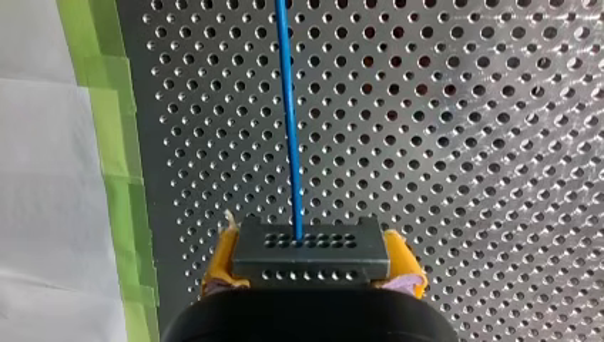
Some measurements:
> what is distance of the point at (529,265) to the camera
(Unit: mm)
~367mm
> I need to know: is the point at (277,87) over 200mm from the camera? Reply YES or NO.
YES
> how far away is the point at (212,47) from the camera in this shot
(Unit: mm)
~333mm
> What depth would a depth sensor at the camera report for the point at (495,183)? (Unit: mm)
~341mm
> Measure the straight-line distance from the point at (448,287) to the point at (529,265). (Unit: mm)
~70mm
> Between the point at (448,287) and the point at (220,20), what's closest to the camera?
the point at (220,20)
> i need the depth for the point at (356,24)
(Unit: mm)
~309mm
